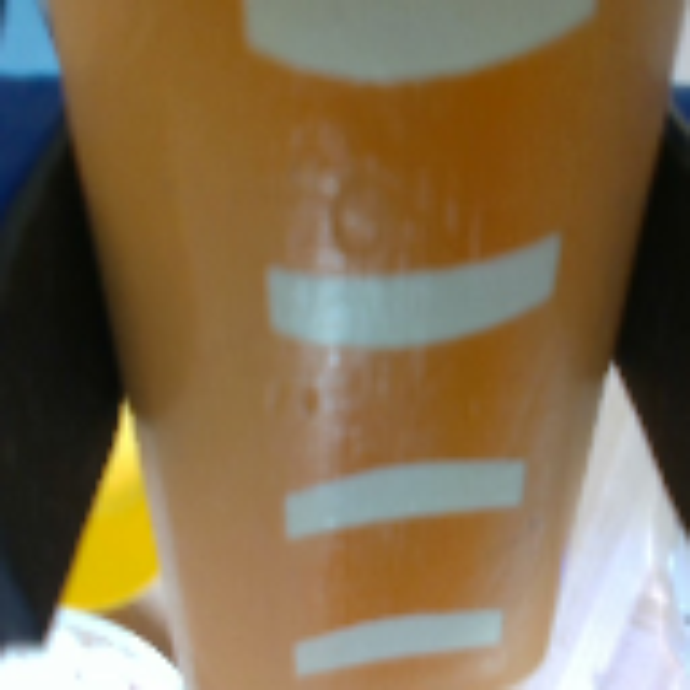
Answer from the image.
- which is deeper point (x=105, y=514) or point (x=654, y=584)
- It would be point (x=654, y=584).
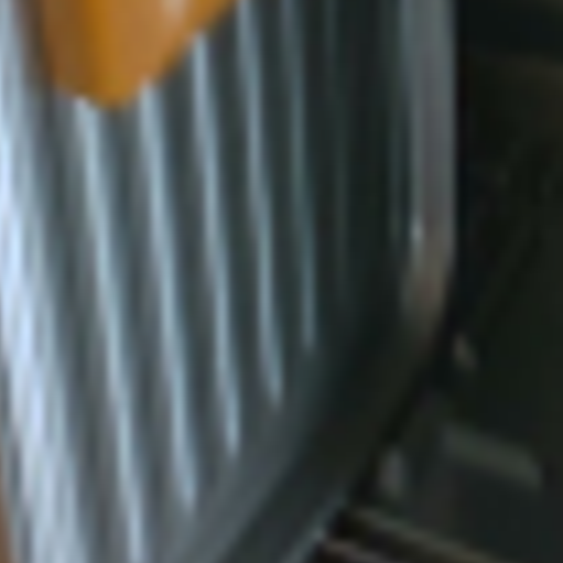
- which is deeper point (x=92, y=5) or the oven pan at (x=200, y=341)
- It would be the oven pan at (x=200, y=341).
